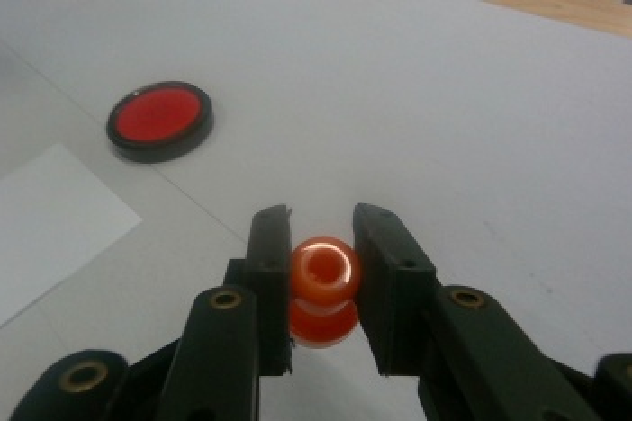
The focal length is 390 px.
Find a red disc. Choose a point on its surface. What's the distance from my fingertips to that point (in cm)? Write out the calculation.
Where the fingertips would meet: at (318, 245), depth ≈ 11.2 cm
Red disc: at (162, 112), depth ≈ 25.3 cm
Ahead = object depth - fingertip depth = 25.3 - 11.2 = 14.1 cm
Right of the fingertips ≈ -8.9 cm
Down from the fingertips ≈ -7.6 cm
Distance = sqrt(ahead^2 + right^2 + down^2) = sqrt(14.1^2 + (-8.9)^2 + (-7.6)^2) = 18.3 cm
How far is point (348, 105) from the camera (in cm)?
25.8
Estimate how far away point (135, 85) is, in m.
0.298
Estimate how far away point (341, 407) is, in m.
0.148
